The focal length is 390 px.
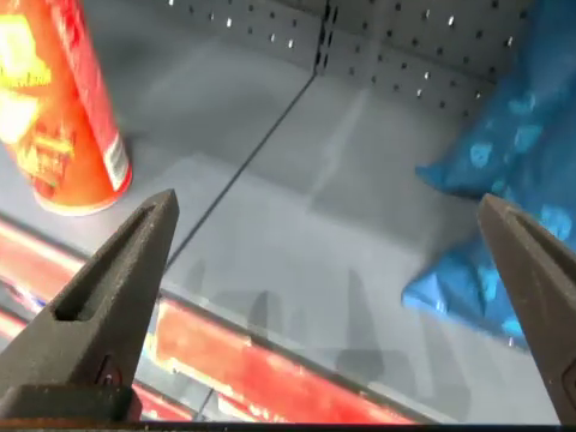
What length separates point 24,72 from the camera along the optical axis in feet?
0.674

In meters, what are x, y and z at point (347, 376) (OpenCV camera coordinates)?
(0.038, 0.099, 0.243)

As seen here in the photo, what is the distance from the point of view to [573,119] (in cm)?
20.0

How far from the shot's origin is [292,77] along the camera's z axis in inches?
16.70

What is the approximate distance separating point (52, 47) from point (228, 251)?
0.521ft

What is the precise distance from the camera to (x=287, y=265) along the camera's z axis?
0.285 m

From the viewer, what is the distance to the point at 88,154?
258 millimetres

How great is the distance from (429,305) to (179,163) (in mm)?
227

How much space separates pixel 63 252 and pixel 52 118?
0.096m

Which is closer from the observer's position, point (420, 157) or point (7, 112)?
point (7, 112)

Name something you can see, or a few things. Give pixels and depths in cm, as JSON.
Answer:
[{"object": "orange-red can", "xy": [40, 109], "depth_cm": 22.3}]

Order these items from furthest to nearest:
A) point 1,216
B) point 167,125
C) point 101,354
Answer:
point 167,125, point 1,216, point 101,354

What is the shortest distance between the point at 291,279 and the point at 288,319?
30 millimetres

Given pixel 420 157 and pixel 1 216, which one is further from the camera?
pixel 420 157

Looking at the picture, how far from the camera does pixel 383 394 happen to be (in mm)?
239

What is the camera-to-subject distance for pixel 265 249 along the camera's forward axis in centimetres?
29.2

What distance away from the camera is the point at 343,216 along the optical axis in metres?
0.317

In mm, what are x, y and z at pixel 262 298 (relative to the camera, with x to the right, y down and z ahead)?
(-16, 55, 267)
